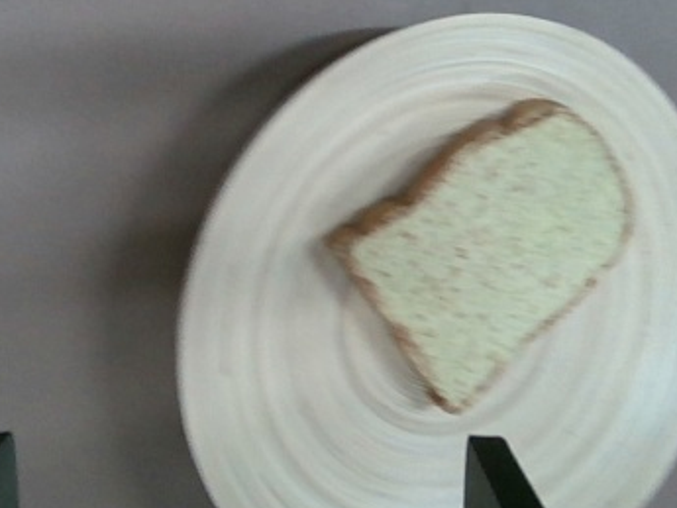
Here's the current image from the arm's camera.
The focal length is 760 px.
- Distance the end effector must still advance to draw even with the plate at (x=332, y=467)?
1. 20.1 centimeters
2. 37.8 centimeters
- 1
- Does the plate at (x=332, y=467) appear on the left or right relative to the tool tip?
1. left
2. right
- 2
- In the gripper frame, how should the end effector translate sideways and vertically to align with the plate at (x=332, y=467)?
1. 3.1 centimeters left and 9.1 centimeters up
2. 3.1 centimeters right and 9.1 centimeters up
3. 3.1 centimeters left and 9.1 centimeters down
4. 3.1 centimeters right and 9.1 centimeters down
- 4
